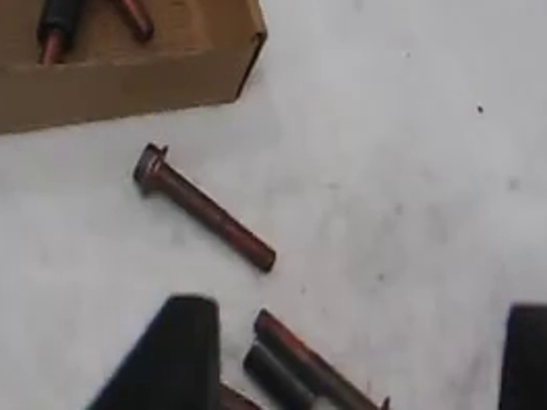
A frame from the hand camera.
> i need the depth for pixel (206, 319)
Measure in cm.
11.5 centimetres
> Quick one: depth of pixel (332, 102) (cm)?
46.3 centimetres
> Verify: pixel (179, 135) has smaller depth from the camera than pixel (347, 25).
yes
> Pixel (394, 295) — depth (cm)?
42.2 centimetres
